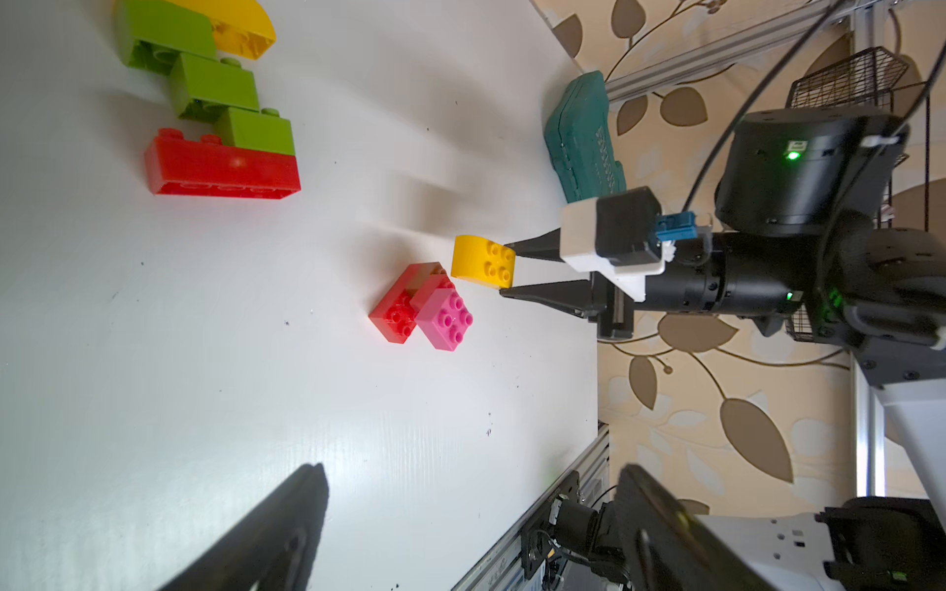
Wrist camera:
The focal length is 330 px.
> how wide would u say the pink brick located at <445, 318> is
Tell me briefly.
The span of the pink brick located at <445, 318> from edge to edge is 3.8 centimeters.
> The pink brick located at <445, 318> — depth? Tell me briefly.
The pink brick located at <445, 318> sits 26.0 centimeters from the camera.
